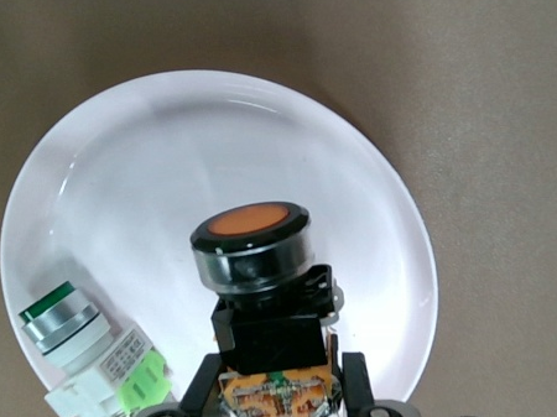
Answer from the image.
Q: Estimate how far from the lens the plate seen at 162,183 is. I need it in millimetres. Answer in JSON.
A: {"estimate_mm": 210}
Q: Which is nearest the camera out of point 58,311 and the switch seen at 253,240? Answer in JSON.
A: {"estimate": "switch seen at 253,240"}
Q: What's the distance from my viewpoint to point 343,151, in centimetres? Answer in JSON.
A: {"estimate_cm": 18.9}
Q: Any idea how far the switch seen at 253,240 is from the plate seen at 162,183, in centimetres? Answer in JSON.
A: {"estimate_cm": 9.4}
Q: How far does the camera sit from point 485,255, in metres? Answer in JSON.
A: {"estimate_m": 0.199}
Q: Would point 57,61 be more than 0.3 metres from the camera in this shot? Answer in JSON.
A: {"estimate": false}
